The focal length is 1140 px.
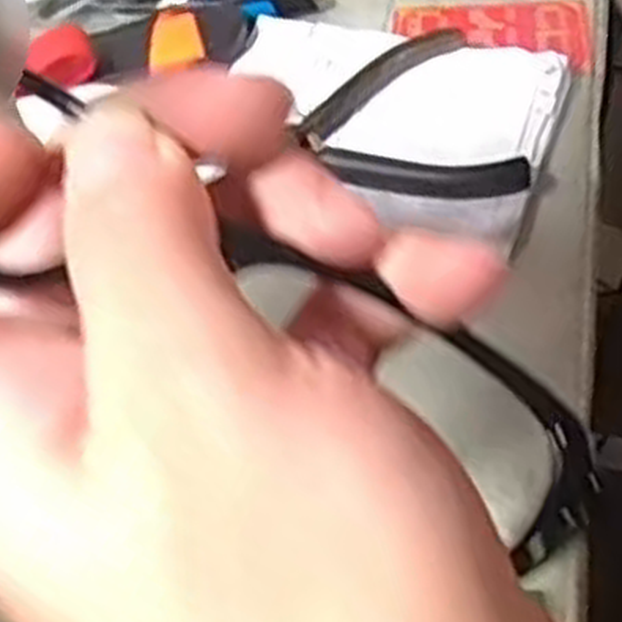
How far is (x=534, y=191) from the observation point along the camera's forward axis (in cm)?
43.0

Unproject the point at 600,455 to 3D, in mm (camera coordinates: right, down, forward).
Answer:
(261, 130, 1026)

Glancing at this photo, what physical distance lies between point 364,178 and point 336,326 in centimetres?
25.8

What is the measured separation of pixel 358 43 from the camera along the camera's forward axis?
0.490 meters

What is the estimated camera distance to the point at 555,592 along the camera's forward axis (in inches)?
13.35

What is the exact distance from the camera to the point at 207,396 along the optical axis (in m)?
0.130

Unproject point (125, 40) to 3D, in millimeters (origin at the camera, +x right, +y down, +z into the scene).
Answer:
(-80, -116, 488)

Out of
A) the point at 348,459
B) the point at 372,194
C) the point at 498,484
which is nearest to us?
the point at 348,459

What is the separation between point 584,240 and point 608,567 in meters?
0.730

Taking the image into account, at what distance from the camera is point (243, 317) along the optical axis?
0.140 metres

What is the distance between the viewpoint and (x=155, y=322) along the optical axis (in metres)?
0.136

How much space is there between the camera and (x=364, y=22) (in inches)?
19.96

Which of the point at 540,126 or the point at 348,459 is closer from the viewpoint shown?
the point at 348,459

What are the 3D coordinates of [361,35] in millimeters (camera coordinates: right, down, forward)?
(22, -122, 494)

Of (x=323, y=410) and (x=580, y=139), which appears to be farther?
(x=580, y=139)

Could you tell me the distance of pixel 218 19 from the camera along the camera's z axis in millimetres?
495

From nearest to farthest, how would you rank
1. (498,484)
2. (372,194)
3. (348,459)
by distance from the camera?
1. (348,459)
2. (498,484)
3. (372,194)

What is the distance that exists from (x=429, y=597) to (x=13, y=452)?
5.1cm

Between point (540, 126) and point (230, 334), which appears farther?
point (540, 126)

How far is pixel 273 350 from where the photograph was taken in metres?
0.137

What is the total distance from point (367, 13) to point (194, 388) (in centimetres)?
41.1

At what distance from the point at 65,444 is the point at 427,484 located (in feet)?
0.137
